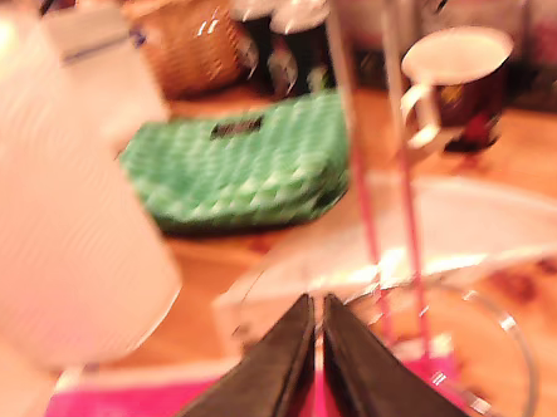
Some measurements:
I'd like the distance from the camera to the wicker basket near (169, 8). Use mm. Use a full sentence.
Measured from the camera, the wicker basket near (169, 8) is 582 millimetres away.
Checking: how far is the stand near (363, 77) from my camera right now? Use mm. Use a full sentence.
From the lens, the stand near (363, 77) is about 581 millimetres away.
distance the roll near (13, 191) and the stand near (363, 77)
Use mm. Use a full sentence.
The roll near (13, 191) and the stand near (363, 77) are 375 millimetres apart.
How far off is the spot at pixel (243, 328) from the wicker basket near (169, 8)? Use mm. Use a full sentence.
Going straight from the wicker basket near (169, 8) to the spot at pixel (243, 328) covers 354 millimetres.
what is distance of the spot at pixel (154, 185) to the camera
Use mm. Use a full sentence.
The image puts the spot at pixel (154, 185) at a depth of 469 millimetres.
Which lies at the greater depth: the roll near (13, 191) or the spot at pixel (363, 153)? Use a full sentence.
Given the roll near (13, 191) and the spot at pixel (363, 153), the farther one from the lens is the spot at pixel (363, 153).
